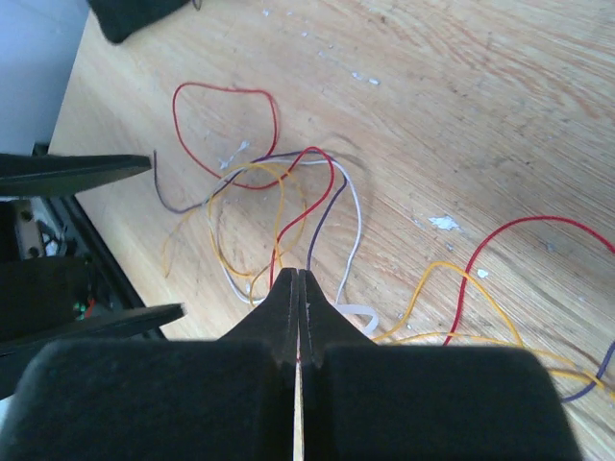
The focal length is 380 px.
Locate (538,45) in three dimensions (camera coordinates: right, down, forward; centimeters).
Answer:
(11.9, -9.7, 19.4)

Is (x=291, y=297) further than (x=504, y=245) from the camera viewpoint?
No

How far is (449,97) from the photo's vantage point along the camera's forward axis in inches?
8.69

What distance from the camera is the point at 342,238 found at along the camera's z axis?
0.26 m

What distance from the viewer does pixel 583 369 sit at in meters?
0.18

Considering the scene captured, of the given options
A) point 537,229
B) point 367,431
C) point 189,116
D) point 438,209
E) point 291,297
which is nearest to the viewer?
point 367,431

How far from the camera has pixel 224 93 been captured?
0.34 meters

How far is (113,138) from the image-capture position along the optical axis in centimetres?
46.7

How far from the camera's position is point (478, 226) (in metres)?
0.21

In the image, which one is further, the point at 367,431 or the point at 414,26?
the point at 414,26

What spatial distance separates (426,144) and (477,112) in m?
0.03

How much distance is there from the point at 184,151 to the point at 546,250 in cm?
32.1

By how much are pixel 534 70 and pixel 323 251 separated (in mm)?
164

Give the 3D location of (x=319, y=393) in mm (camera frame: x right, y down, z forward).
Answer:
(1, 14, 32)

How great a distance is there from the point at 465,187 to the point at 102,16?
449 mm

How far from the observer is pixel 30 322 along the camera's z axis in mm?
186

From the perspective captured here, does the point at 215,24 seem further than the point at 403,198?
Yes

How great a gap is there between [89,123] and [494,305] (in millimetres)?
538

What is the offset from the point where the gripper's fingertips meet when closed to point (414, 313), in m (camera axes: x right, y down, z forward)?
(0.069, 0.031, 0.080)

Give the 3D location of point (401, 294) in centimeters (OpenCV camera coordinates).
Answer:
(5.7, 3.8, 23.4)

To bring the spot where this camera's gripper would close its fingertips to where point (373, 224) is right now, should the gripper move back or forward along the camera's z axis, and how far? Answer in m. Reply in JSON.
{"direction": "forward", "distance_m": 0.099}

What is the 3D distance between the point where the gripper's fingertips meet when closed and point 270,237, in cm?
15.5

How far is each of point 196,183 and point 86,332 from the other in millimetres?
226

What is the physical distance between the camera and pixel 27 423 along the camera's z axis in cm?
2.9

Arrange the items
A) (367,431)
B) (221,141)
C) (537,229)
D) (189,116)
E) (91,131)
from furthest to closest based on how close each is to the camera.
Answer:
(91,131) → (189,116) → (221,141) → (537,229) → (367,431)

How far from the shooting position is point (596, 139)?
0.18m

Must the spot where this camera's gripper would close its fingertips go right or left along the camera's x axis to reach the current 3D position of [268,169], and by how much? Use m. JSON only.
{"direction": "left", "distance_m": 0.028}
